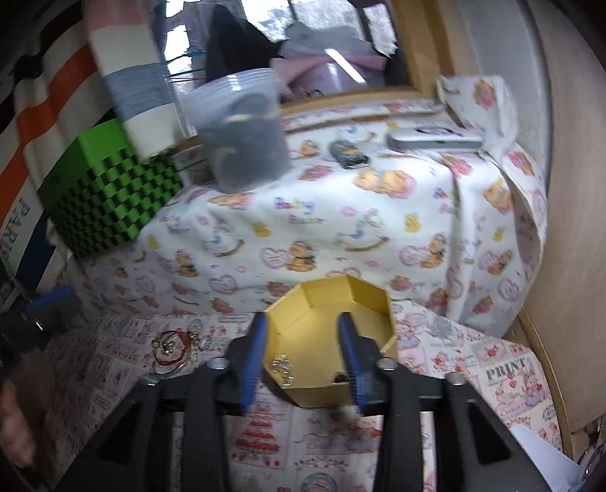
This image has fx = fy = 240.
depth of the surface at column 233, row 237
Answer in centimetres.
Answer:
22.0
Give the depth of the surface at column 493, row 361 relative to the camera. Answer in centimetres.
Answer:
15.5
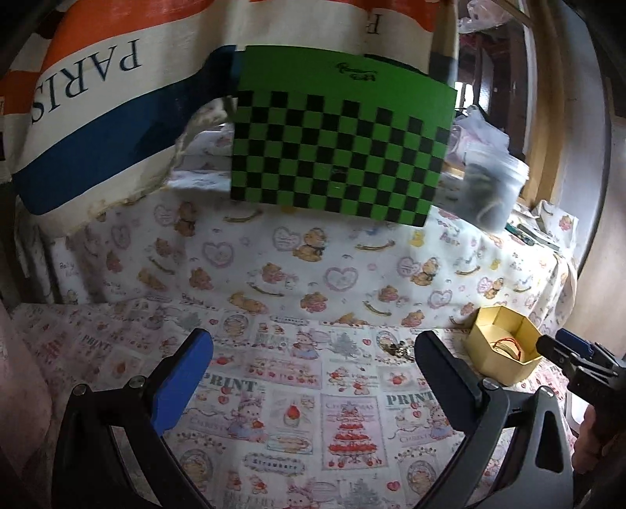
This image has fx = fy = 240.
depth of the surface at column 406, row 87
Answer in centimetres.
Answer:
13.7
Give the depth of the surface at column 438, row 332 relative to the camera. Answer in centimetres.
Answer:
28.3
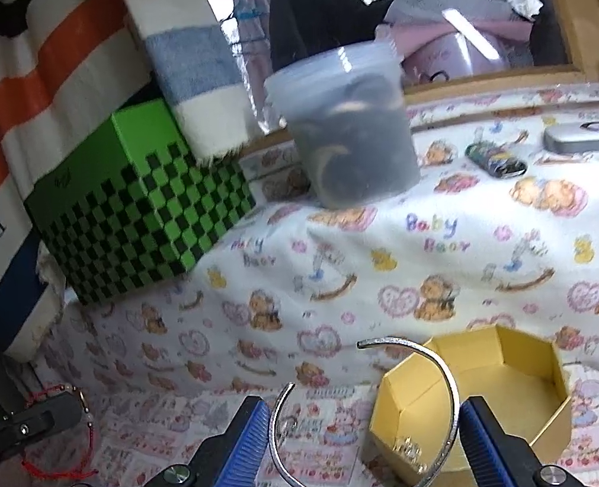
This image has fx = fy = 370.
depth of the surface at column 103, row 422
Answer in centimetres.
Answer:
37.6
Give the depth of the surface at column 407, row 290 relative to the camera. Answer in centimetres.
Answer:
23.7
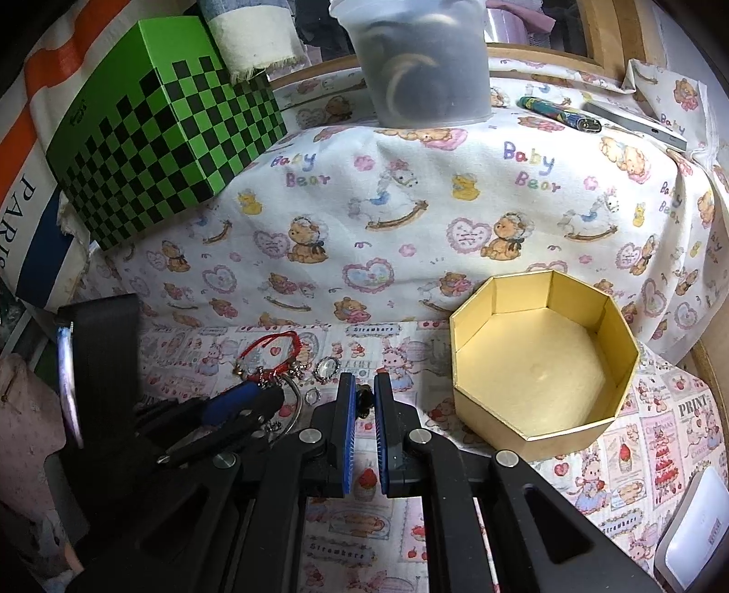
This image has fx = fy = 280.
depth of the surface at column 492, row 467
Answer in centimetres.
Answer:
6.4
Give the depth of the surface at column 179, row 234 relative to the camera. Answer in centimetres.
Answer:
19.0
